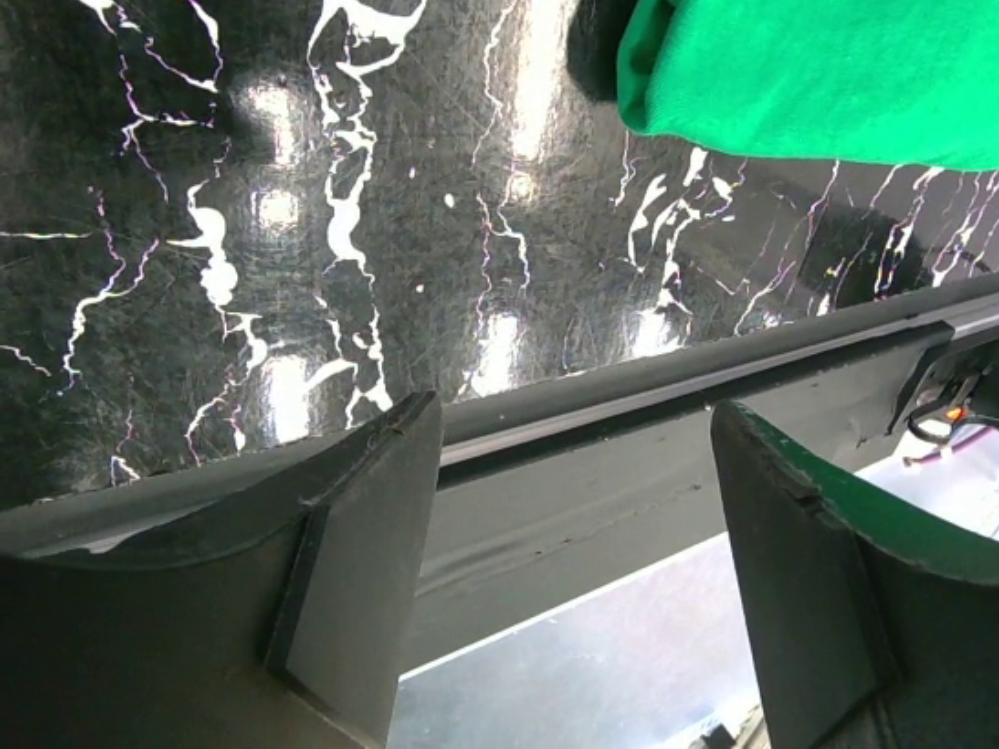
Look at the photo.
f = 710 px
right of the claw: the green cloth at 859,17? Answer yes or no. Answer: yes
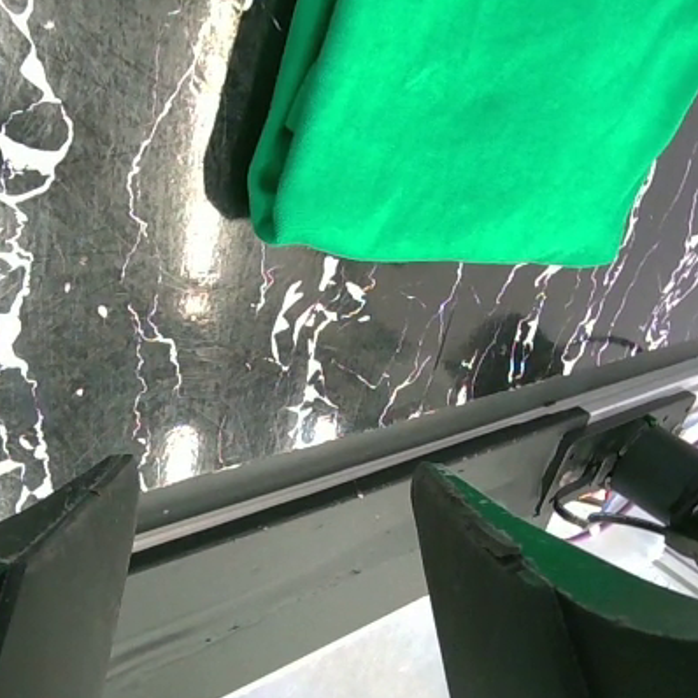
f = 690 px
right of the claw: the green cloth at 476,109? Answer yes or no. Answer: yes
